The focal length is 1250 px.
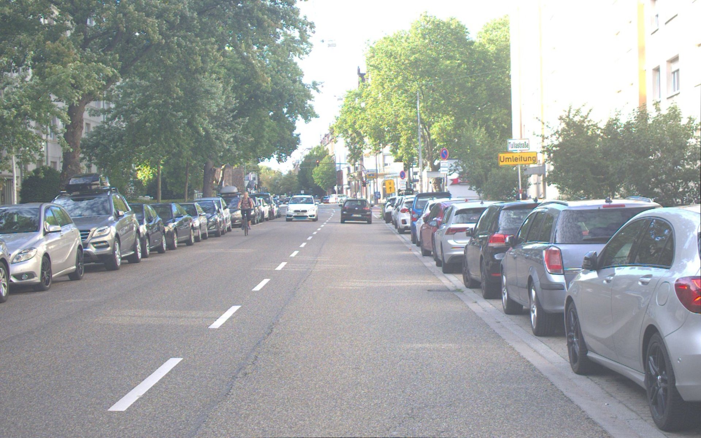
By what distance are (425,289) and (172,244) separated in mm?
15116

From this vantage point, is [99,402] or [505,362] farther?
[505,362]

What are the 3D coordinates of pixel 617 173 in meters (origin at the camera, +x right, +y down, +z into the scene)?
(9.98, -1.51, 46.32)

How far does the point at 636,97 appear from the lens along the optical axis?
185 feet

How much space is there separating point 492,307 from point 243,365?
23.8ft

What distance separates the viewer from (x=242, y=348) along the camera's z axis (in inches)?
503

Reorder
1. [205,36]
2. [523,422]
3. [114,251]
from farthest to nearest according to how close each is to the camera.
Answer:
[205,36] > [114,251] > [523,422]

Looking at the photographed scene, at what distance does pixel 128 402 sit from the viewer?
30.5ft

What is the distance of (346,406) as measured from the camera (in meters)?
9.20

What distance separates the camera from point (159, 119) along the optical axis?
6323 centimetres

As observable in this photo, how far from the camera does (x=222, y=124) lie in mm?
69900

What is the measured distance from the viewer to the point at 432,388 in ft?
33.4

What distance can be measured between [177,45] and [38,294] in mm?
26060

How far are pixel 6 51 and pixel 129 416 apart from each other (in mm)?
36106

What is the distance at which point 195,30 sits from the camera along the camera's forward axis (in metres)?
49.0

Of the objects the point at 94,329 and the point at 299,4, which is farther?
the point at 299,4

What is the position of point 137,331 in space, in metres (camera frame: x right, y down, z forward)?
(-2.41, 1.33, 14.29)

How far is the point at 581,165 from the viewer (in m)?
46.2

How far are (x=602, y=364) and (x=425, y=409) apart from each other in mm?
1889

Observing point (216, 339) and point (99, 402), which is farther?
point (216, 339)

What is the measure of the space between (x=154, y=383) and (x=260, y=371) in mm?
1250

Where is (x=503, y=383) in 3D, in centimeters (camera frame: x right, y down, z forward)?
(128, 139, 1031)

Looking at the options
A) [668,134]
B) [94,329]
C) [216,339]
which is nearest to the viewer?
[216,339]
